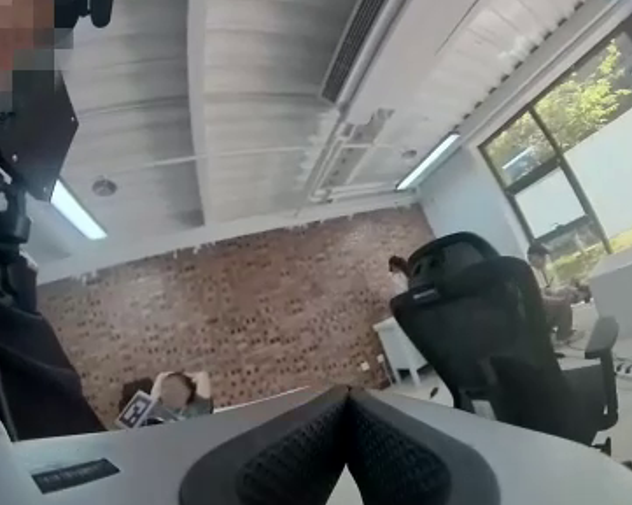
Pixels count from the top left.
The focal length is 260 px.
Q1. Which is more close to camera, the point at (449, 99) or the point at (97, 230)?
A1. the point at (97, 230)

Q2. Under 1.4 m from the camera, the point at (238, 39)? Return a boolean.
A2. false

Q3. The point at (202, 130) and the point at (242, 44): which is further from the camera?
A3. the point at (202, 130)

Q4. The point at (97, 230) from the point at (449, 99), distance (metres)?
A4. 6.03 m

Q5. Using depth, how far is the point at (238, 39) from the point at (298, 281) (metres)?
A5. 4.02 m

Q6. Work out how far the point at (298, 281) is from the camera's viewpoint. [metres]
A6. 5.14 m

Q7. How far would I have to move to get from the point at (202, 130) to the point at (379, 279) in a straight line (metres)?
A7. 4.43 m

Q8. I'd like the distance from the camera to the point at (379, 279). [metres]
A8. 5.67 m

